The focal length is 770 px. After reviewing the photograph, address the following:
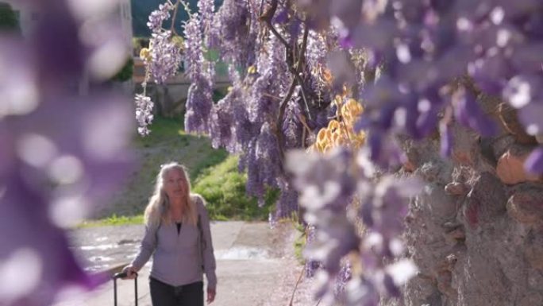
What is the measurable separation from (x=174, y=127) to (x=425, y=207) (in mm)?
19523

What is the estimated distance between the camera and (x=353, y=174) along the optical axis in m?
0.74

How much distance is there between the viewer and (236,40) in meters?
6.46

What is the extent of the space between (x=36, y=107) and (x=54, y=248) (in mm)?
99

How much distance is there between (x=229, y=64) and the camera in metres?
7.09

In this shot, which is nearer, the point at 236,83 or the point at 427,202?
the point at 427,202

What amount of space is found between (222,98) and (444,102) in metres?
6.70

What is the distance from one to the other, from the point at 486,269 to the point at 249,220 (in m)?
9.07

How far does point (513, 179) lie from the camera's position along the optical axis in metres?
2.29

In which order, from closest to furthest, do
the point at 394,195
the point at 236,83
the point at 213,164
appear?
1. the point at 394,195
2. the point at 236,83
3. the point at 213,164

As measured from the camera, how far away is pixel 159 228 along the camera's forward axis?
4297 millimetres

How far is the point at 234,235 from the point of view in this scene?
10227 millimetres

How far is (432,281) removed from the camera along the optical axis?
266 cm

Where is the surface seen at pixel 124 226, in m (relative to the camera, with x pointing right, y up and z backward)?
(-2.17, -1.09, -11.40)

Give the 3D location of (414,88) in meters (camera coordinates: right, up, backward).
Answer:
(0.14, 0.06, -0.73)

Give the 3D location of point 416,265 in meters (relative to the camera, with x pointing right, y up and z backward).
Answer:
(0.50, -0.39, -2.66)

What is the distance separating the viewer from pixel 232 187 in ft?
41.0

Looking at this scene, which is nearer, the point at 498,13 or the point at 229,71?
the point at 498,13

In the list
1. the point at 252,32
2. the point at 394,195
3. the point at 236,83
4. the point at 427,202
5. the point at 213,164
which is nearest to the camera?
the point at 394,195

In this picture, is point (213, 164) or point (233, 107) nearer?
point (233, 107)

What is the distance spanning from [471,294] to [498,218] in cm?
26

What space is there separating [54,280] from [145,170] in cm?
1485

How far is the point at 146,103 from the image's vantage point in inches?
175
